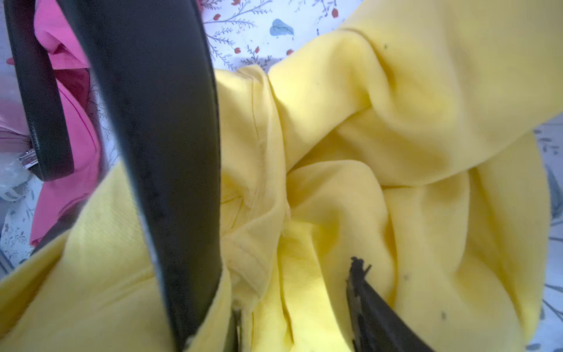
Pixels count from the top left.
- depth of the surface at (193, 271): 0.061 meters
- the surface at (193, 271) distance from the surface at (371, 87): 0.132 meters
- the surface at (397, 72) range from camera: 0.120 meters
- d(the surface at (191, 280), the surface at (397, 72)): 0.145 meters
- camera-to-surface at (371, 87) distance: 0.125 meters
